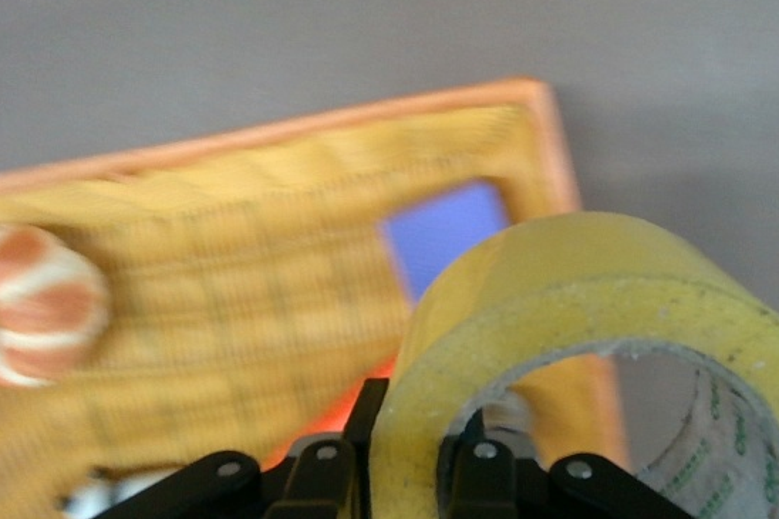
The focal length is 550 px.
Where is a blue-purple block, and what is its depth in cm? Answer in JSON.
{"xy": [447, 235], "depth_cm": 29.6}
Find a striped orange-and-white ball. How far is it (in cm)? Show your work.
Location: (44, 322)
Endpoints: (52, 235), (52, 381)
Apparent size = 381 − 235 = 146 px
Real size ≈ 8.9 cm
Distance = focal length × real size / apparent size = 550 × 8.9 / 146 = 33.5 cm
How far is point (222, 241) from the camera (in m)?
0.355
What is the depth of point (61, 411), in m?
0.368
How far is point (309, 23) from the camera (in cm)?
34.1
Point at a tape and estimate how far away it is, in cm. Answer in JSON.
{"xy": [620, 346], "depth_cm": 11.2}
